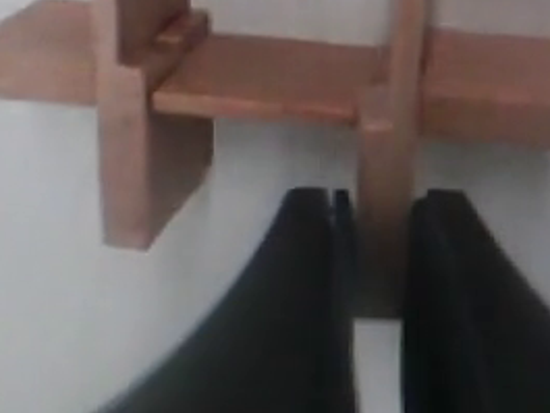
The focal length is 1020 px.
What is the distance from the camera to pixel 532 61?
12.4 cm

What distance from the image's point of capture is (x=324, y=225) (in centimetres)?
10.5

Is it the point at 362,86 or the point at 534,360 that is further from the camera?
the point at 362,86

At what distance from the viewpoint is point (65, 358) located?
17.0cm

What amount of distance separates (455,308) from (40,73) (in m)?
0.061

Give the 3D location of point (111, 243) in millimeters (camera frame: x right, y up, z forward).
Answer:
(-20, -4, 130)

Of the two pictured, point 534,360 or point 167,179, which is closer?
point 534,360

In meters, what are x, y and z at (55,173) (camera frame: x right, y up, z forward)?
(-0.032, 0.005, 0.157)

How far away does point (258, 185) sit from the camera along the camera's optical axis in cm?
15.0

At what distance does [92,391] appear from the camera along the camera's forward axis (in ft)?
0.563

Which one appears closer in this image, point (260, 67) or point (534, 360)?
point (534, 360)

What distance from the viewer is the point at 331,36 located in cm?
13.8

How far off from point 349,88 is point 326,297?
40 mm

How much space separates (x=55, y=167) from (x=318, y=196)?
0.185 ft

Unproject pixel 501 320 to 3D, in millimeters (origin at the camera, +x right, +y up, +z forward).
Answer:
(19, -10, 87)

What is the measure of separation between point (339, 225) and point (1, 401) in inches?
3.53

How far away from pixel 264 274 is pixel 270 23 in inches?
2.03

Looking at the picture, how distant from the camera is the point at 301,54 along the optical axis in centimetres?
13.3

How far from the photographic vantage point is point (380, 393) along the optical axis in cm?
10.7

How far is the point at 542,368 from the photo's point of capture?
0.079 metres
